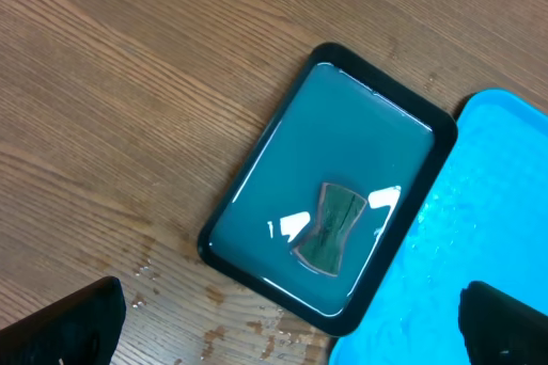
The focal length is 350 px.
end effector to the turquoise tray at pixel <522, 226> axial:
11.0 inches
the turquoise tray at pixel <522, 226> horizontal offset from tool tip:
right 11.1 inches
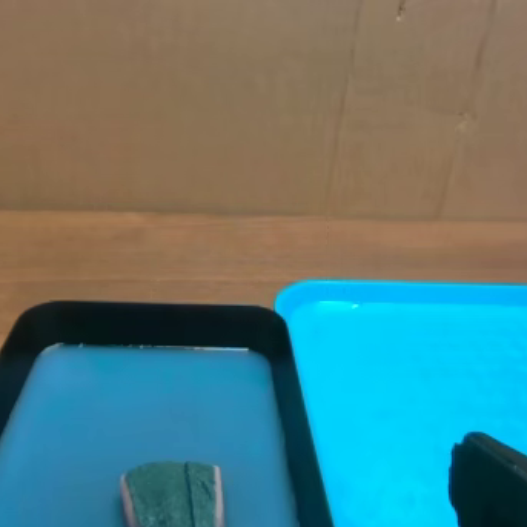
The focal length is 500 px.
end effector to the turquoise tray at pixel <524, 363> axial:
9.6 inches
the turquoise tray horizontal offset from tool tip:
right 9.5 inches
